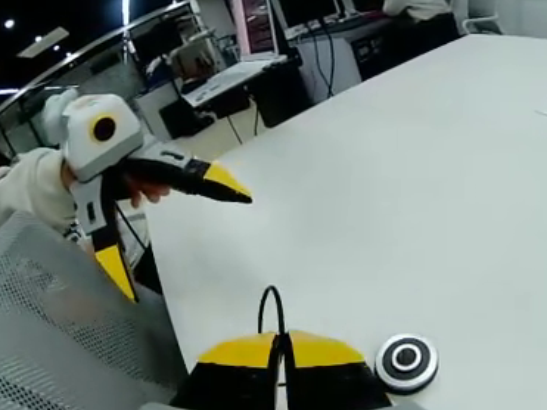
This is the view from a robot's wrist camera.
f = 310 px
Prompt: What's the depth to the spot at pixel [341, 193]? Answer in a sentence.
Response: It's 14.8 inches away.

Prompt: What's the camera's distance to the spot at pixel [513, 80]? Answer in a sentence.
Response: It's 17.8 inches away.

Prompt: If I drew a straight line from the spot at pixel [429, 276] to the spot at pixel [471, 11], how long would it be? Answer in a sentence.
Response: They're about 93.8 inches apart.

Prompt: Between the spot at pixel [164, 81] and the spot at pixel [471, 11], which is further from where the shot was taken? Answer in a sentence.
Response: My answer is the spot at pixel [164, 81].

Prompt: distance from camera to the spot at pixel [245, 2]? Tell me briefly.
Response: 30.4 inches from the camera.

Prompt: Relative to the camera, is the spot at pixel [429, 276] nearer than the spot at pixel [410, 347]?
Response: no

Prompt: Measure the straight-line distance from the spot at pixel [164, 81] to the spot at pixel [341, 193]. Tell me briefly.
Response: Looks like 144.4 inches.

